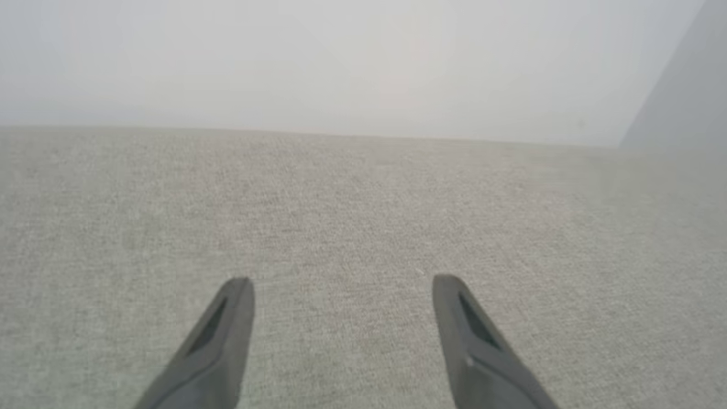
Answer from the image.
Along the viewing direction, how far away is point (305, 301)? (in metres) Looks like 0.198 metres.
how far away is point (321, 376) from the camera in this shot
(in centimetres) Approximately 17.1 centimetres.
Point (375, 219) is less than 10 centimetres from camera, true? No.
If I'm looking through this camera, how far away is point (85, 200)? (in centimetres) It's about 23.4 centimetres away.
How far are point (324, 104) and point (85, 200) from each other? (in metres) I get 0.315 metres.
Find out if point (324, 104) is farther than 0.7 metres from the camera No.
